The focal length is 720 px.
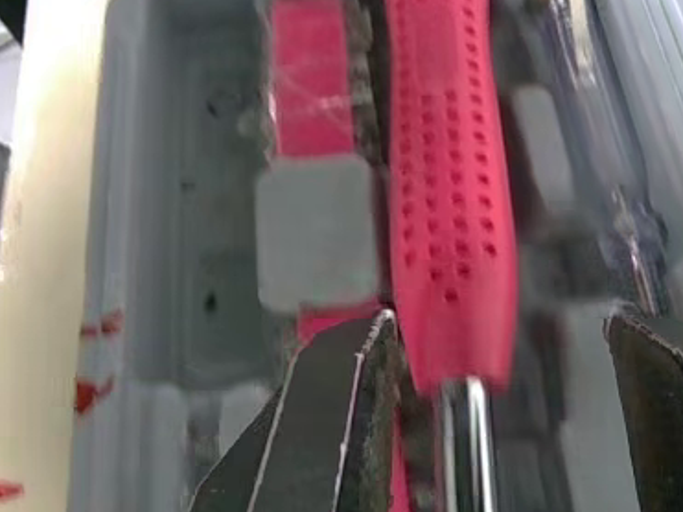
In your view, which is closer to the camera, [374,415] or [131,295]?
[374,415]

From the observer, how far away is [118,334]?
0.439 feet

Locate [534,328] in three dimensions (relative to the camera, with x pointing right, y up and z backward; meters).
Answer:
(0.035, -0.013, -0.128)

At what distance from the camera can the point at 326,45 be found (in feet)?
0.521

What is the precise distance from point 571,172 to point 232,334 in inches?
2.95

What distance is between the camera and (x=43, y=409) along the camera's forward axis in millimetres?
151

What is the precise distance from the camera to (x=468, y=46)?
0.148 m

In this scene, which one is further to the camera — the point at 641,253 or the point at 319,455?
the point at 641,253

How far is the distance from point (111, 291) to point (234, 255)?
0.025m

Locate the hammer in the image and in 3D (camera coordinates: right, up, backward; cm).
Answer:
(446, 161), at (1.9, 1.8, -13.3)

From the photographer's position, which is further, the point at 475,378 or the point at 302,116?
the point at 302,116

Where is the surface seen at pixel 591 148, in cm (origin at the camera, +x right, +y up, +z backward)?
(5.1, 2.2, -14.4)

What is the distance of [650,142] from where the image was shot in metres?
0.136

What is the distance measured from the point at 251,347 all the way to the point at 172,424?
0.020 m

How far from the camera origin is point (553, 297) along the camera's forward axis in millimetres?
131

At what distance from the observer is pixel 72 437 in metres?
0.126

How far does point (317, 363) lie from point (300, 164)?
0.239 feet

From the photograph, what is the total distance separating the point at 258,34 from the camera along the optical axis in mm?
170
